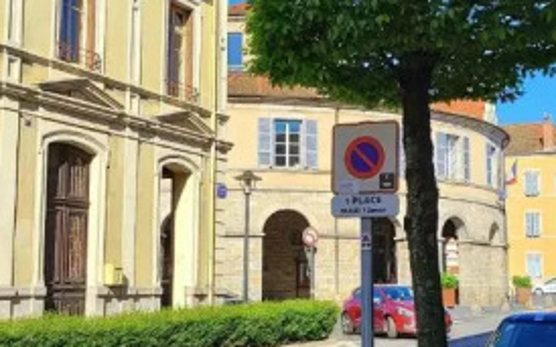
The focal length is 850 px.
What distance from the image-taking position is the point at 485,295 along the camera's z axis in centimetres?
4309

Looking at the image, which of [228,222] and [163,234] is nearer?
[163,234]

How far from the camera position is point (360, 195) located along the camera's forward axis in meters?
6.40

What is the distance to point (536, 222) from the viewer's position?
2656 inches

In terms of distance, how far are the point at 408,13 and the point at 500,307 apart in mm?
39476

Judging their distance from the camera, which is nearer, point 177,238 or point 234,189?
point 177,238

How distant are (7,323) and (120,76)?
831cm

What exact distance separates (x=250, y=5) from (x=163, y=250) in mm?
17912

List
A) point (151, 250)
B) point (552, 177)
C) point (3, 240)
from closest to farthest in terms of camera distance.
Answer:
point (3, 240) → point (151, 250) → point (552, 177)

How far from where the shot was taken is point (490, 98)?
734 cm

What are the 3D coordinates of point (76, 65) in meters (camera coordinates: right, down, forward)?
(-4.40, -2.35, 18.94)

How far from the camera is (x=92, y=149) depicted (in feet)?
63.9

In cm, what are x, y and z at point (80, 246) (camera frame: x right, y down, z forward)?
(-445, 165, 1947)

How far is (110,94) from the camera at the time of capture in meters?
20.1

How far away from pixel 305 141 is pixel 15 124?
21757mm

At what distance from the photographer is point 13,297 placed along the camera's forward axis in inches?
673

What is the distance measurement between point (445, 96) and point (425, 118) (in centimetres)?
88

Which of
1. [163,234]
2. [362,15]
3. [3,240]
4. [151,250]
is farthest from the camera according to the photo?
[163,234]

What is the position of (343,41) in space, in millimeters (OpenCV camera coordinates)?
(462, -918, 5961)

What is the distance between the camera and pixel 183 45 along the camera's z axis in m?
23.4

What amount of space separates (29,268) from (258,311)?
5309 millimetres

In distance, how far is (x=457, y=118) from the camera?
41.8m

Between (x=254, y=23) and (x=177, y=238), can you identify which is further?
(x=177, y=238)
